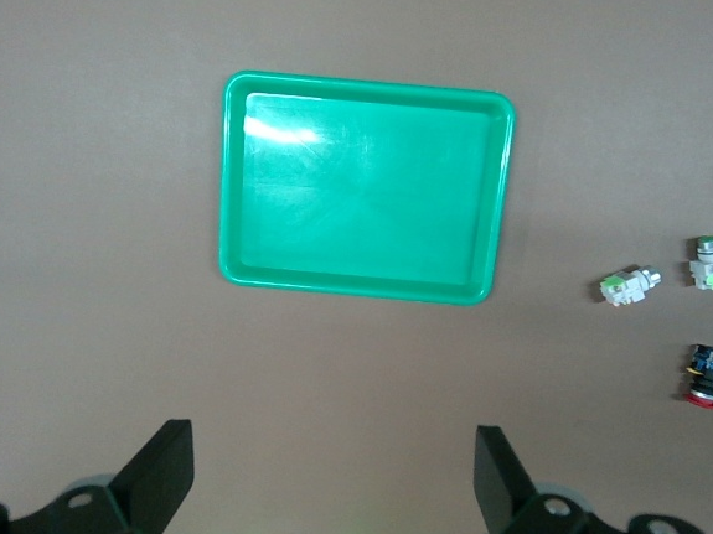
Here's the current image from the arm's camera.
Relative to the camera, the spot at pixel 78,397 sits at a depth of 26.1 in.
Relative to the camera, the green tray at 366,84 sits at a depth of 21.6 in.
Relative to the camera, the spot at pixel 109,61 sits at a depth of 22.6 in.
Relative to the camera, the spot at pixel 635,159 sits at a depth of 22.9 in.
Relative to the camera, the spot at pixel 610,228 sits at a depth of 23.5 in.
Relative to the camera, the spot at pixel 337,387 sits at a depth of 25.6 in.
